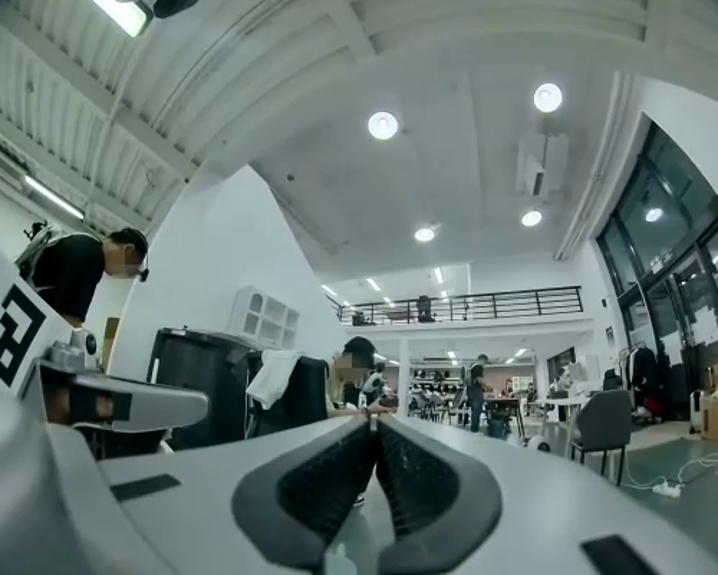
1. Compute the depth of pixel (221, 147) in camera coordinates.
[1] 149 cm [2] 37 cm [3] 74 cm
1
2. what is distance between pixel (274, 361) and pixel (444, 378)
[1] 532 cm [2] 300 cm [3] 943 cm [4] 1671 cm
1
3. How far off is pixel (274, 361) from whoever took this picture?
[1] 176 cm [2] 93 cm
2
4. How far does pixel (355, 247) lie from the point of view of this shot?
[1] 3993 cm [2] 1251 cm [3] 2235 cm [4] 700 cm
4
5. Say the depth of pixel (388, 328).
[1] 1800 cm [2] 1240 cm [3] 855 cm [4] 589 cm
4
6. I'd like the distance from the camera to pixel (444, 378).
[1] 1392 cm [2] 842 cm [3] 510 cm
3
